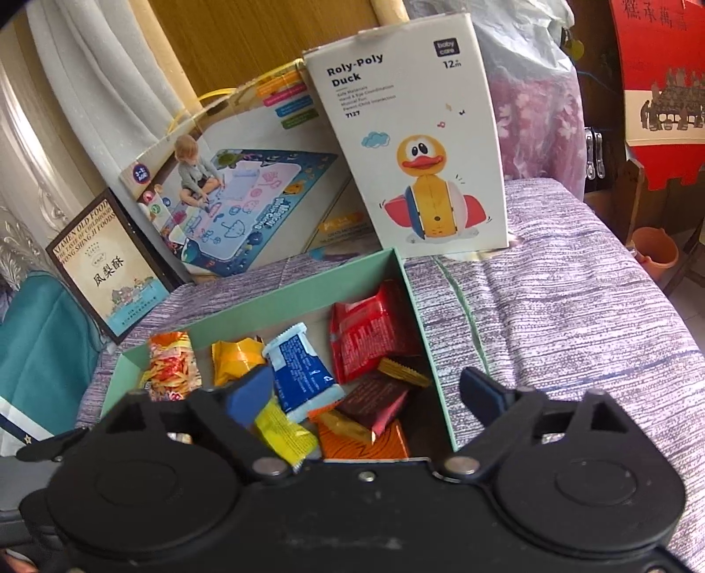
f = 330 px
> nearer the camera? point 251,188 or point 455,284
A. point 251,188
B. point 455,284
B
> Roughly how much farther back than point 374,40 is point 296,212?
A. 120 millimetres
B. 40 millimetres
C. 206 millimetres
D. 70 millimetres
C
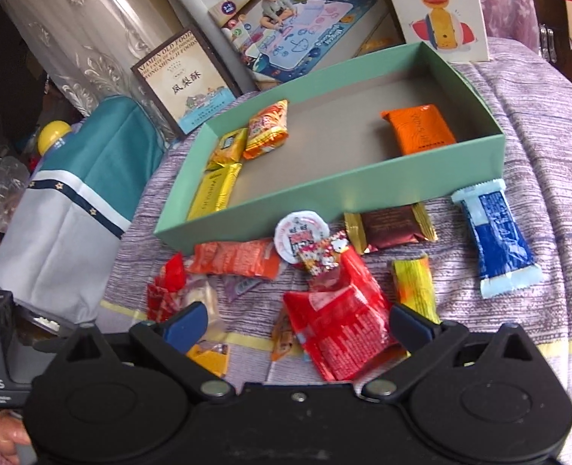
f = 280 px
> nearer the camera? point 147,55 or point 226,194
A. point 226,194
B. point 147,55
A
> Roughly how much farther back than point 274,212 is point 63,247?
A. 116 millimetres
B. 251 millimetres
A
